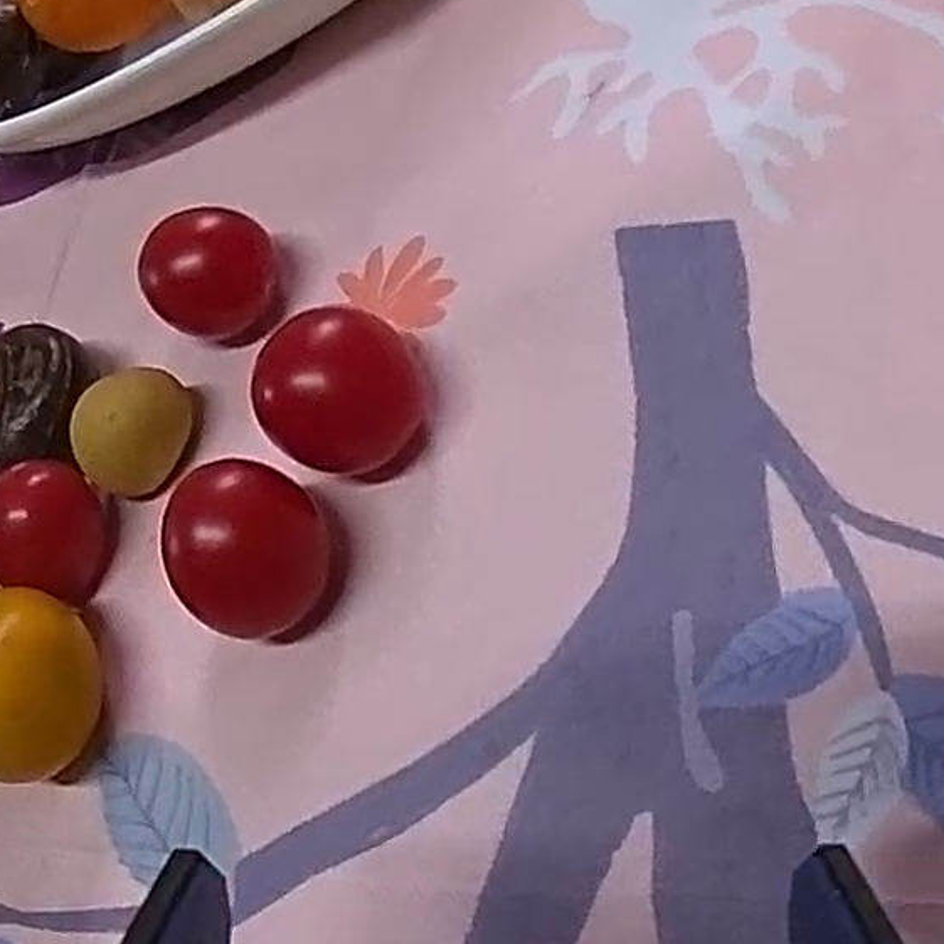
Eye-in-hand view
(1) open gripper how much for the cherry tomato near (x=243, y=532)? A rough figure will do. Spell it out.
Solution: three centimetres
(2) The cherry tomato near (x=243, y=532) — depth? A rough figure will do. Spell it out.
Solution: seventeen centimetres
